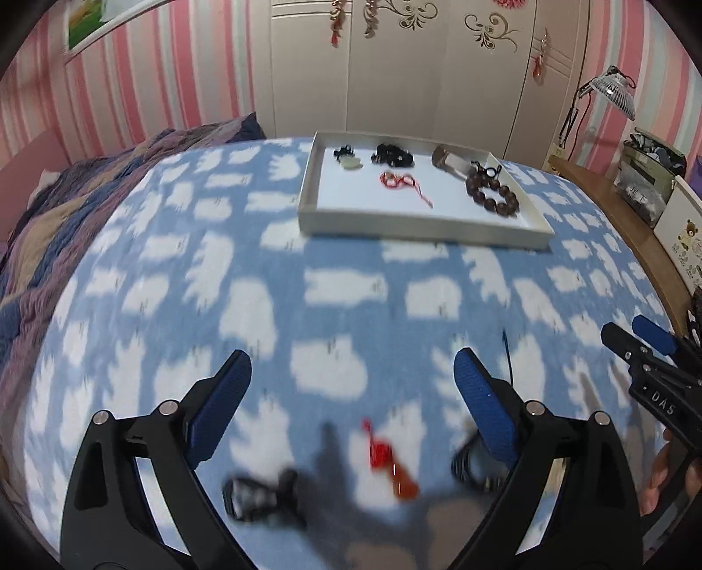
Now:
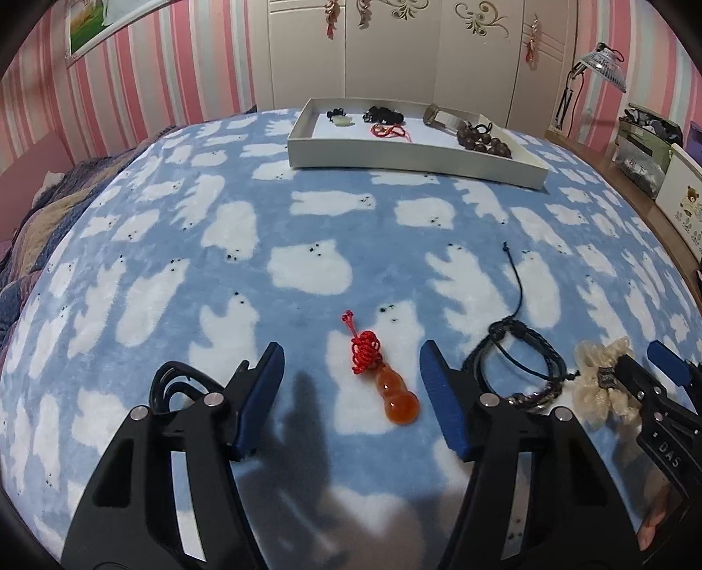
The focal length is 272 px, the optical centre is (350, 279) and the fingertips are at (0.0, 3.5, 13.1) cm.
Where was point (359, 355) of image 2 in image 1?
[376, 457]
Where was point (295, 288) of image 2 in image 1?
[319, 390]
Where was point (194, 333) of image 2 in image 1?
[233, 435]
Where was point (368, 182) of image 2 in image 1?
[380, 258]
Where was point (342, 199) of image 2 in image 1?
[355, 285]
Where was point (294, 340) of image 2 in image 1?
[321, 442]
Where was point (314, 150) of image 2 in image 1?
[324, 220]
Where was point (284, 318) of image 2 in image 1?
[312, 421]
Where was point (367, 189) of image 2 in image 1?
[379, 268]
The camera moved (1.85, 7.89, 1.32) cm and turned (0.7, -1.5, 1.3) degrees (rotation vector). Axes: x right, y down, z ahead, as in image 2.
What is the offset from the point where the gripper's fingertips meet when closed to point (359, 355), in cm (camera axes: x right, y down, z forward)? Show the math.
Same point in image 1: (376, 457)
Lens distortion: too large to triangulate
Estimated depth ≈ 12.8 cm
Right of the camera = (x − centre x) × depth ÷ focal length = (359 − 350) × 12.8 ÷ 272 = 0.4 cm
Down from the camera = (y − centre y) × depth ÷ focal length = (355 − 279) × 12.8 ÷ 272 = 3.6 cm
From the fingertips = (right, down, depth) − fingertips = (0.4, 3.6, 12.8) − (0.0, 3.5, 13.1) = (0.4, 0.1, -0.3) cm
Would closing now pinch that exact spot? yes
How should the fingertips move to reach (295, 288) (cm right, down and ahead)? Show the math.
Same point in image 1: (319, 390)
Lens distortion: too large to triangulate
Estimated depth ≈ 17.1 cm
Right of the camera = (x − centre x) × depth ÷ focal length = (295 − 350) × 17.1 ÷ 272 = -3.5 cm
Down from the camera = (y − centre y) × depth ÷ focal length = (288 − 279) × 17.1 ÷ 272 = 0.6 cm
From the fingertips = (right, down, depth) − fingertips = (-3.5, 0.6, 17.1) − (0.0, 3.5, 13.1) = (-3.5, -2.9, 4.0) cm
Would closing now pinch that exact spot? no
